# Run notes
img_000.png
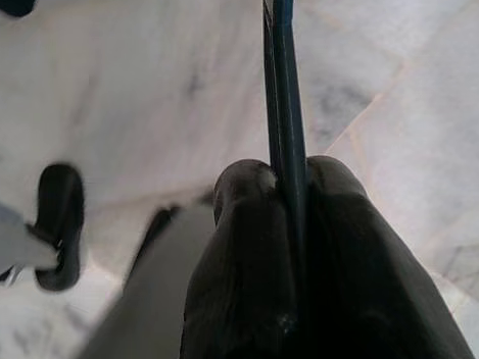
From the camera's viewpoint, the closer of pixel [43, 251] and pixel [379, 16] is pixel [43, 251].
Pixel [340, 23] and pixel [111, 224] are forty-six centimetres apart.
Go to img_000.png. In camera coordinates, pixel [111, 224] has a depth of sixty-three centimetres.
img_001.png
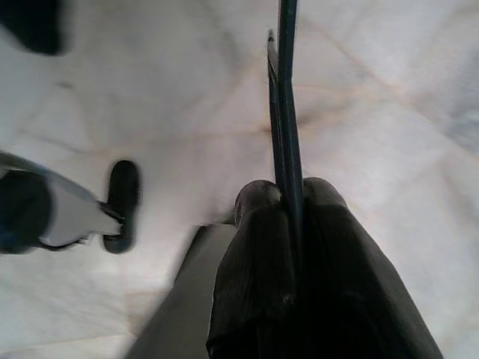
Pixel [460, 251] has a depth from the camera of sixty-two centimetres.
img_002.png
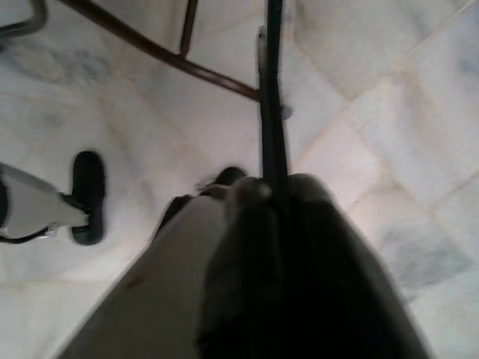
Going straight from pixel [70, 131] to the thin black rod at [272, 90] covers sixty-four centimetres.
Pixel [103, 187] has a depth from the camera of sixty-two centimetres.
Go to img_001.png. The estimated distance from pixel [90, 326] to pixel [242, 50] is sixty-eight centimetres.
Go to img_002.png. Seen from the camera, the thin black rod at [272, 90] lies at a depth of ten centimetres.
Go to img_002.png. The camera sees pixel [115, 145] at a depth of sixty-two centimetres.
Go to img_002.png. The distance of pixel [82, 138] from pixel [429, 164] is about seventy-one centimetres.
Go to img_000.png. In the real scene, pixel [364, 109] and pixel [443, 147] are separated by fourteen centimetres, point to point.
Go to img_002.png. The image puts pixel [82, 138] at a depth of sixty-two centimetres.
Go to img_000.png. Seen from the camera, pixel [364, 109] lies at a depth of sixty-three centimetres.
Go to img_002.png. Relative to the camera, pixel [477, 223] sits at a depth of sixty centimetres.
